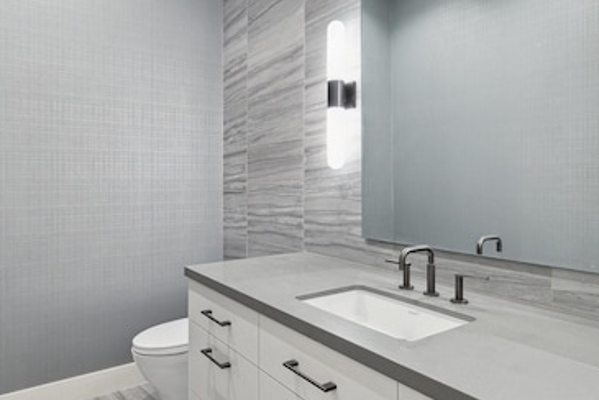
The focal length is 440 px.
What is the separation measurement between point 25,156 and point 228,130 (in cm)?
116

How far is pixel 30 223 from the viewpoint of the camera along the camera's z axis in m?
2.24

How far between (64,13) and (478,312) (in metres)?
2.43

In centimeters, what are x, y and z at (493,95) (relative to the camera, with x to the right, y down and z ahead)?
(62, -33, 146)

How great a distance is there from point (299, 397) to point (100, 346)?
5.73ft

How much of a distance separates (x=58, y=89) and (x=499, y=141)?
7.03 ft

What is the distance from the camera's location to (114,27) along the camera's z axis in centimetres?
247

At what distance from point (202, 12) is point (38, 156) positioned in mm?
1343

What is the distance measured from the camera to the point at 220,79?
9.51 feet

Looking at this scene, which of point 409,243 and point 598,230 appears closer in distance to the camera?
point 598,230

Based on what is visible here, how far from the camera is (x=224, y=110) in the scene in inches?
114

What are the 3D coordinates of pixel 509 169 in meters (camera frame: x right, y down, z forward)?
(0.65, -0.09, 1.40)

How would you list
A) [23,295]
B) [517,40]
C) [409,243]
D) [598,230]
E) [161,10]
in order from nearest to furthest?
[598,230] < [517,40] < [409,243] < [23,295] < [161,10]

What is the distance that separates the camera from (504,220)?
1.40 metres

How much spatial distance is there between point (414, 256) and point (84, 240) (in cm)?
176

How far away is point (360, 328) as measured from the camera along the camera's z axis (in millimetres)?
1074

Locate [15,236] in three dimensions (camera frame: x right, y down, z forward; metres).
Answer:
(-1.45, 0.19, 2.21)

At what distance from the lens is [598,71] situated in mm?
1200

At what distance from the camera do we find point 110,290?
2.49 m

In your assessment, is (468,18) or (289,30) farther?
(289,30)

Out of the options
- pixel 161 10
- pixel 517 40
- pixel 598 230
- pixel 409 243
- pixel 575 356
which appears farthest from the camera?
pixel 161 10

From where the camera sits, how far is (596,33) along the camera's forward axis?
1201 millimetres

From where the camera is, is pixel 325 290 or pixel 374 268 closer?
pixel 325 290
